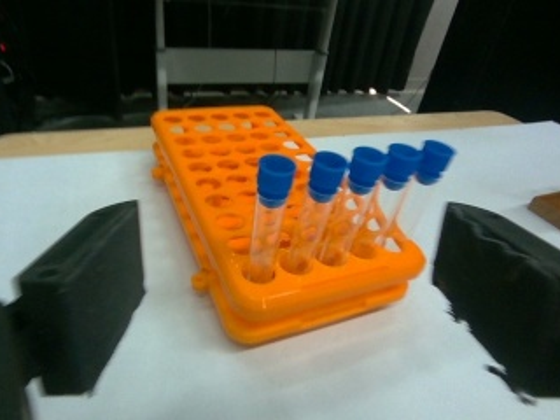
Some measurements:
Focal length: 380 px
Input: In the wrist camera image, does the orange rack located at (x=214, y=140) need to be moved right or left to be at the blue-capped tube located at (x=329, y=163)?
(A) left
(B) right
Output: B
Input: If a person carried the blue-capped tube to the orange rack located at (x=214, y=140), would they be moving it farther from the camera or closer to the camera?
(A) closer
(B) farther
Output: B
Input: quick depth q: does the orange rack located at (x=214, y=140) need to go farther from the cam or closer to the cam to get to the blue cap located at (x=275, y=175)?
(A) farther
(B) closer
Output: B
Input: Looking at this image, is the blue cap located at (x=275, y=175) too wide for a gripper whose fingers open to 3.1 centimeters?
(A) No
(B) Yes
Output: A
